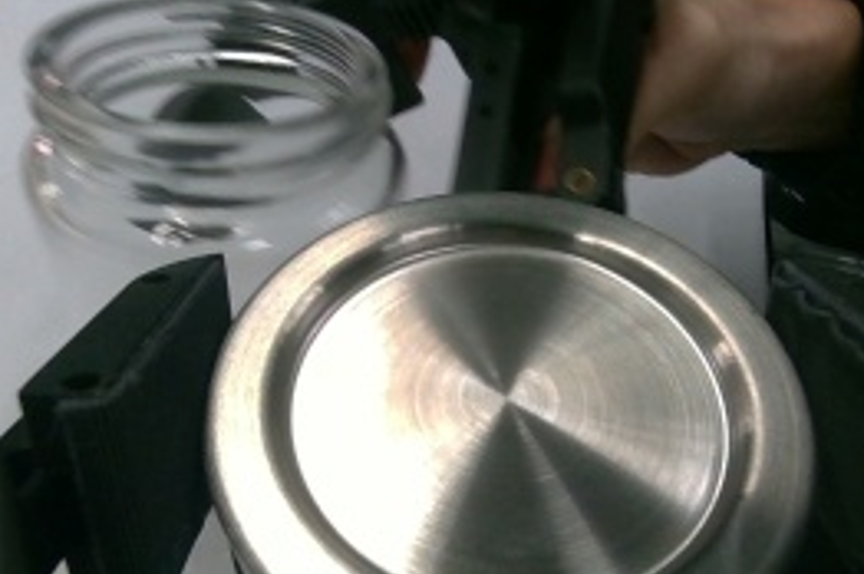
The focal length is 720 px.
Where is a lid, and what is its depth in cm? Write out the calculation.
Location: (512, 437)
Edges: (212, 448), (809, 448)
Size in pixels = 809 - 212 = 597 px
Actual size ~ 6.4 cm
Distance = focal length * actual size / size in pixels = 720 * 6.4 / 597 = 7.7 cm
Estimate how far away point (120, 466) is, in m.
0.072
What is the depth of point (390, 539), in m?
0.071
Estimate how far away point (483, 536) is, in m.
0.072
